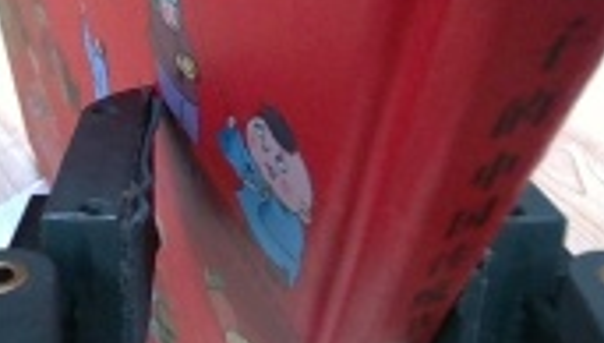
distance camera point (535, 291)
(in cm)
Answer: From the lens, point (535, 291) is about 7.9 cm away.
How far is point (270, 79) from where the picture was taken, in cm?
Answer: The distance from the camera to point (270, 79) is 6.3 cm.
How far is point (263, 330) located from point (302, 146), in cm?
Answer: The distance of point (263, 330) from point (302, 146) is about 3.2 cm.
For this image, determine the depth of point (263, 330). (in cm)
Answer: In camera coordinates, point (263, 330) has a depth of 8.7 cm.
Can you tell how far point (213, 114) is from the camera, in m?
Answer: Point (213, 114) lies at roughly 0.079 m from the camera.
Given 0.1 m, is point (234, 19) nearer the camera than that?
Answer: yes
